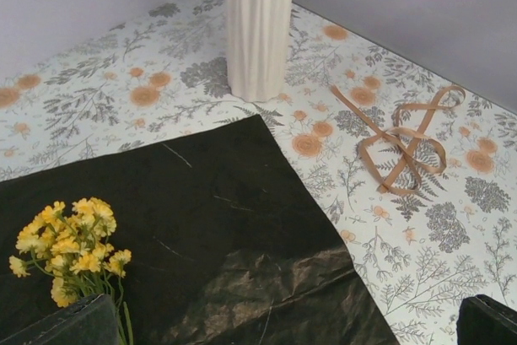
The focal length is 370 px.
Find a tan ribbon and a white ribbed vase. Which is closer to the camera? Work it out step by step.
Tan ribbon: pixel (390, 135), depth: about 52.3 cm
White ribbed vase: pixel (258, 0), depth: about 40.2 cm
Depths: 40.2 < 52.3
Closer to the camera: white ribbed vase
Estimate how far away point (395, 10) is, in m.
0.68
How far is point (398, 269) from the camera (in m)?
0.41
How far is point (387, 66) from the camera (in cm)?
62.8
